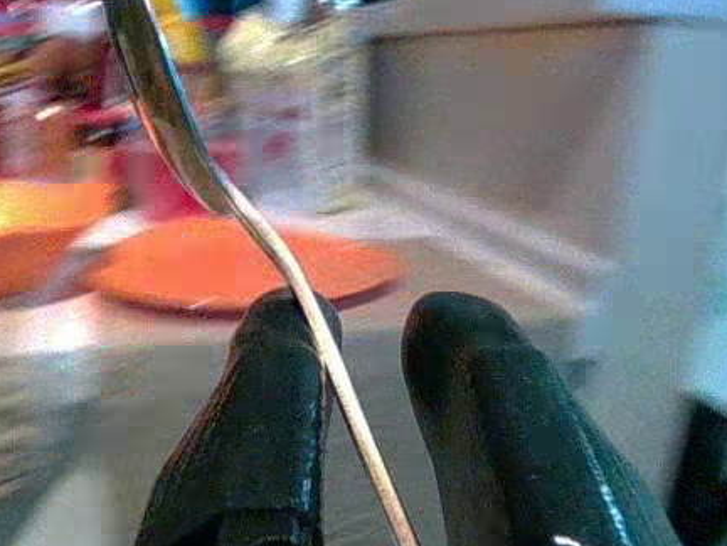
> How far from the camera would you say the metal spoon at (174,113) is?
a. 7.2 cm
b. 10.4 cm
b
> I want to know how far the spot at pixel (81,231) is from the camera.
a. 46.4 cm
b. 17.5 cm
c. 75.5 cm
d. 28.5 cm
a
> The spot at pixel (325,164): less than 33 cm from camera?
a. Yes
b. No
b
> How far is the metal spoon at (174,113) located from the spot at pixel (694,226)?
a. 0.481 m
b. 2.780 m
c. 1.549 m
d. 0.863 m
a
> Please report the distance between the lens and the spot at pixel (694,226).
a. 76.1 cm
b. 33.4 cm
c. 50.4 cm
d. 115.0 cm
c
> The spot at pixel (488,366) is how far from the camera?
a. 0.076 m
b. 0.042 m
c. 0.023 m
a
